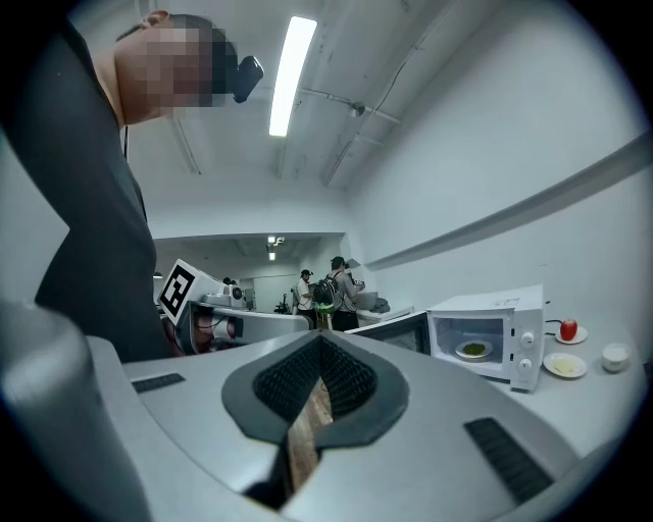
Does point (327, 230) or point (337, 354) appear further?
point (327, 230)

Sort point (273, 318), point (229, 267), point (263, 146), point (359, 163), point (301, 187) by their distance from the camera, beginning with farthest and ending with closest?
point (229, 267), point (301, 187), point (359, 163), point (263, 146), point (273, 318)

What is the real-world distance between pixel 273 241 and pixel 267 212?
248.7cm

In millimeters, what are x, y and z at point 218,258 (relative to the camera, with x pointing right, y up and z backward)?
(-3712, -18, -4758)

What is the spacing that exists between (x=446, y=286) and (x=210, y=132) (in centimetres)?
367.3

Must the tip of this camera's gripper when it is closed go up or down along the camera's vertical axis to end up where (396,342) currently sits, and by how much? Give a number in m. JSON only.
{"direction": "down", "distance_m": 0.272}

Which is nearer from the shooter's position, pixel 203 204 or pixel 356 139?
pixel 356 139

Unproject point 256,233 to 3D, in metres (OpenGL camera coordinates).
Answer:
(-1.124, 0.393, -2.384)

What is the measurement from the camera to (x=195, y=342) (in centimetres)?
12.4

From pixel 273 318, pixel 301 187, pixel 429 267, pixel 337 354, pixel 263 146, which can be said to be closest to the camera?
pixel 337 354

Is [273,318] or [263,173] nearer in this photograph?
[273,318]

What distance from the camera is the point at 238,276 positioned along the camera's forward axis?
4.87 metres

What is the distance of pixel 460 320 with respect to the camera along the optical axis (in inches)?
23.65

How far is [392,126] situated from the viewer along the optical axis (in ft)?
5.45

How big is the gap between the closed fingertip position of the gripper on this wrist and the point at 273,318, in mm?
54

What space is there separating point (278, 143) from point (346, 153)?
1102 mm

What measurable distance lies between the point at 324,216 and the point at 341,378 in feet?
9.51

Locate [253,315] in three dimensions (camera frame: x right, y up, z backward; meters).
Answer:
(-0.070, -0.056, -0.138)

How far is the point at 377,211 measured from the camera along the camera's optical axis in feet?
7.50

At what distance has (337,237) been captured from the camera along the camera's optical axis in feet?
10.35

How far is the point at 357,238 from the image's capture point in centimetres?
289.2

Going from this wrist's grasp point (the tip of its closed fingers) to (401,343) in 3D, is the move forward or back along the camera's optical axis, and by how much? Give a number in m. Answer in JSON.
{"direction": "forward", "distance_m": 0.417}

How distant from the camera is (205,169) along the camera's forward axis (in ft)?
7.15

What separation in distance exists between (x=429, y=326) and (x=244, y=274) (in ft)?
17.99

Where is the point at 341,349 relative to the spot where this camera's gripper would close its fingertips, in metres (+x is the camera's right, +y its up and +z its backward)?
(0.017, -0.002, 0.023)

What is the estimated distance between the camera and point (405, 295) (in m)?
2.03

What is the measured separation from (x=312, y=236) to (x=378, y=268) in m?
1.33
